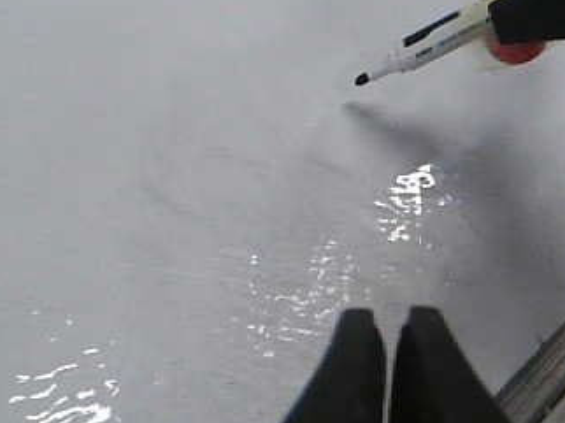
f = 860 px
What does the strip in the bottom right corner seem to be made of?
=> Metal, by the look of it.
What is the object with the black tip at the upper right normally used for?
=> It is normally used for writing or drawing on a whiteboard.
How far should the hand move laterally to line up with the board at (x=92, y=144)?
=> 107 mm left.
Figure out whether the marker at (x=432, y=48) lies left or right of the hand.
=> Right.
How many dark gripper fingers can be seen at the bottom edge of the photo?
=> Two.
